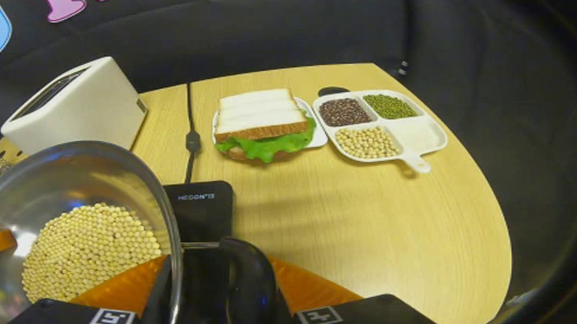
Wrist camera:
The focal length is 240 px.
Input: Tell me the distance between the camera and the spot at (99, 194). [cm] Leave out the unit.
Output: 16.9
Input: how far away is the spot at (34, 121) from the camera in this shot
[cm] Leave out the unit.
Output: 13.5
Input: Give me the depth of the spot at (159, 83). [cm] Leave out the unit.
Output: 51.6
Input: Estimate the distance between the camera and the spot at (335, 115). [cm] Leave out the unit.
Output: 30.1
